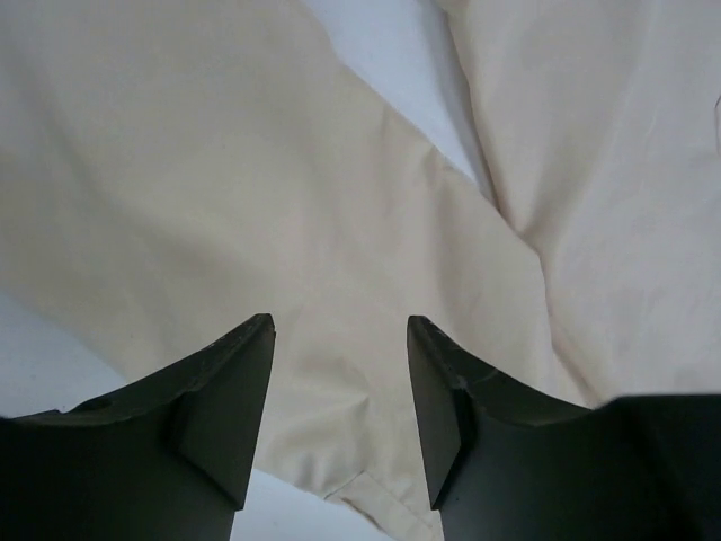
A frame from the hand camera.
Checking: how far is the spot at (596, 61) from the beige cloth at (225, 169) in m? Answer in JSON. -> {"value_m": 0.250}
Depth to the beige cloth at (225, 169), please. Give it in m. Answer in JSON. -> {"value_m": 0.240}
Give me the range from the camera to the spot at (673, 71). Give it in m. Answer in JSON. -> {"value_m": 0.310}
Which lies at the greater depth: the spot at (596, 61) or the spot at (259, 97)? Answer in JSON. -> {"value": "spot at (596, 61)"}
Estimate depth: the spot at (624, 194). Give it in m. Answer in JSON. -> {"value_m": 0.321}
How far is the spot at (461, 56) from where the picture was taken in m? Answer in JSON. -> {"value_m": 0.261}
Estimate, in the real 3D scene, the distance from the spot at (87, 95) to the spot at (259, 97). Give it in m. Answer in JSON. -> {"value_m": 0.083}
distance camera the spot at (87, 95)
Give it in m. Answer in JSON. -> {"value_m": 0.215}
